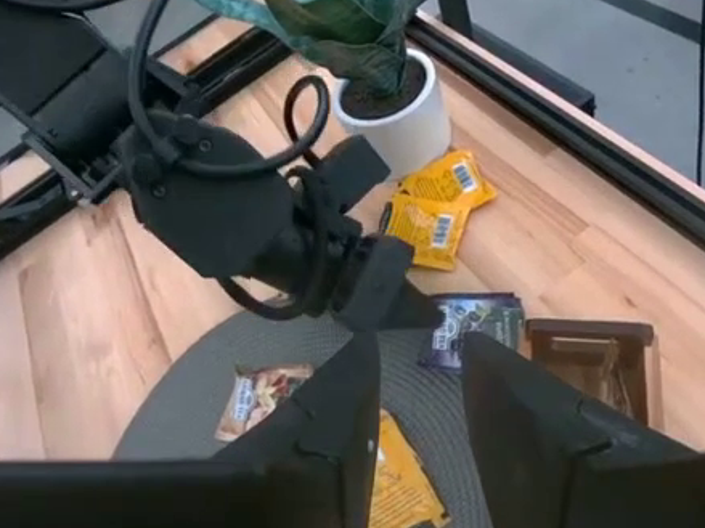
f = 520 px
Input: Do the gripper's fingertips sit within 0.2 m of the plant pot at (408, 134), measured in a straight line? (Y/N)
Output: N.
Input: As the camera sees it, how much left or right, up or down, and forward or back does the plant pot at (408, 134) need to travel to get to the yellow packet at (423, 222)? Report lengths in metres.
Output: Right: 0.012 m, down: 0.075 m, back: 0.002 m.
